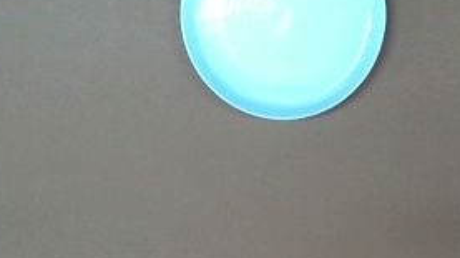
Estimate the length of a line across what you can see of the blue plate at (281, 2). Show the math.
Real size ≈ 18.4 cm
Opposite edges: (181, 14), (386, 14)
Apparent size = 386 − 181 = 205 px
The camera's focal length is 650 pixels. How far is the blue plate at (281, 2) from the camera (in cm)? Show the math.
Distance = focal length × real size / apparent size = 650 × 18.4 / 205 = 58.3 cm
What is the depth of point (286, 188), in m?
0.624
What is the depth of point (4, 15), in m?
0.606
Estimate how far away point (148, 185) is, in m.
0.630
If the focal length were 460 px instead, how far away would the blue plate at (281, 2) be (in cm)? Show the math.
Distance = focal length × real size / apparent size = 460 × 18.4 / 205 = 41.3 cm
